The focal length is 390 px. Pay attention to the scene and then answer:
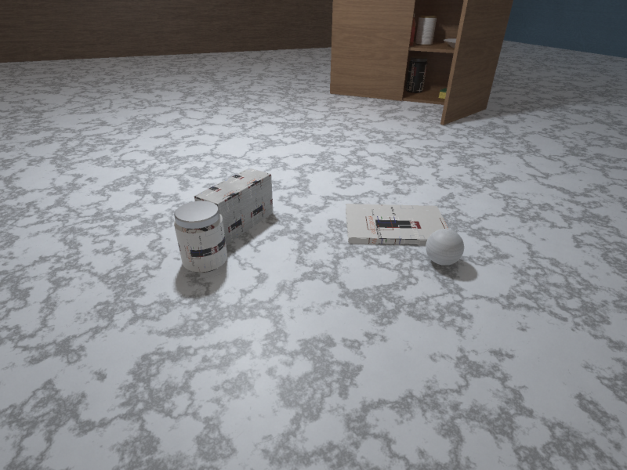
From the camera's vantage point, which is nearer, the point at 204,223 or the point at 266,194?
the point at 204,223

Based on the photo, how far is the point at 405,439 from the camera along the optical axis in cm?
44.2

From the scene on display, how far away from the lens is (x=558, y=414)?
1.539ft

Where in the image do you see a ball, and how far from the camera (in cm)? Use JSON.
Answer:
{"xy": [444, 247], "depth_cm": 67.8}

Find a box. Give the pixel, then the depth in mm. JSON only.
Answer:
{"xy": [241, 200], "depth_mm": 765}

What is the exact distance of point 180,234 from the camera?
0.649 meters

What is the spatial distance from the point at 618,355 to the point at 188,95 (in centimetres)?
178.7

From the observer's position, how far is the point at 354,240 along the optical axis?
0.774m

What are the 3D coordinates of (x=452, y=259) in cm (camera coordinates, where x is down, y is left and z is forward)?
(4.4, -24.6, 68.5)

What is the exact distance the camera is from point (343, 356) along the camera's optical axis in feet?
1.771

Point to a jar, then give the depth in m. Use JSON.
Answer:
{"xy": [201, 236], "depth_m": 0.645}

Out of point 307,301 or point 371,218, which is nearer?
point 307,301

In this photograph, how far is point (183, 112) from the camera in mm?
1553

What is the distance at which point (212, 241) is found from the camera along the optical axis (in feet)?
2.172

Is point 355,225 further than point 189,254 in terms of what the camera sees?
Yes

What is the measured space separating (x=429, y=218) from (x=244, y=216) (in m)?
0.396

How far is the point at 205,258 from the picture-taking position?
0.670 meters

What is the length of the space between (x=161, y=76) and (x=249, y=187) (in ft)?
5.706

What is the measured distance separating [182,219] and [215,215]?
0.053m

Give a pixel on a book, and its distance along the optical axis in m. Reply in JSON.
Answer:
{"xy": [392, 223], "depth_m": 0.818}

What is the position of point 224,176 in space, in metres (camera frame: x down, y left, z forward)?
(-0.157, 0.238, 1.039)
